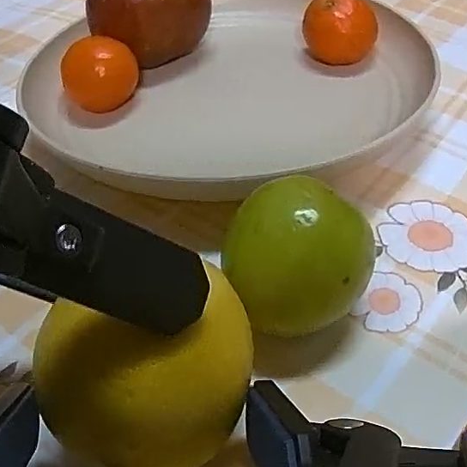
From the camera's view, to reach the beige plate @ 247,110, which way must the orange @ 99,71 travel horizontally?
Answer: Right
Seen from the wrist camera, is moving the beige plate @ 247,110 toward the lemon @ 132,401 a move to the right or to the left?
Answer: Left
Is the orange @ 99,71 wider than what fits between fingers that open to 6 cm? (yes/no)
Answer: No
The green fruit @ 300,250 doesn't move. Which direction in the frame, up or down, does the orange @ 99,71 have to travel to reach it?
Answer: Down
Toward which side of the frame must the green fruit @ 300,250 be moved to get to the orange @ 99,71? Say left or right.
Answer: Left
